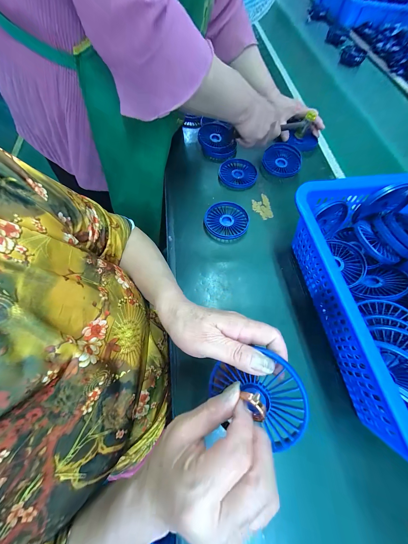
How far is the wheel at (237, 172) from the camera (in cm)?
45.7
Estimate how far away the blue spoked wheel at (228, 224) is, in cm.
39.2
